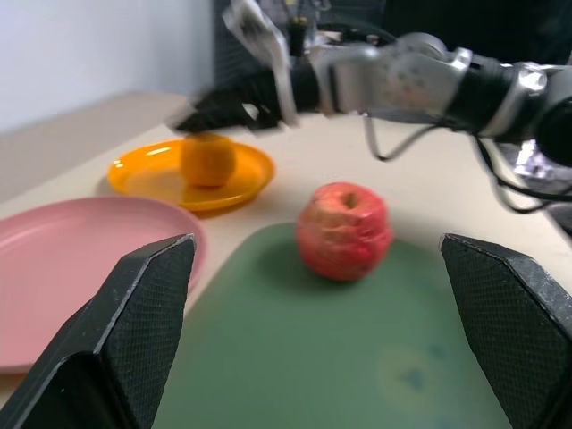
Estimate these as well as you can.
**Question:** Camera distance of point <452, 63>?
**Answer:** 28.1 centimeters

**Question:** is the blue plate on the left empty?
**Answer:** The plate on the left is pink, not blue, and the part in view looks empty.

**Question:** Camera distance of the orange-yellow round toy fruit at <207, 159>?
**Answer:** 38.3 centimeters

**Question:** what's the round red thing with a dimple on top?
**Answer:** an apple

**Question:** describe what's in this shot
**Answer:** A wrist camera view between two black gripper fingers shows a tabletop with fruit, plates and a green surface, plus another robot arm reaching in.

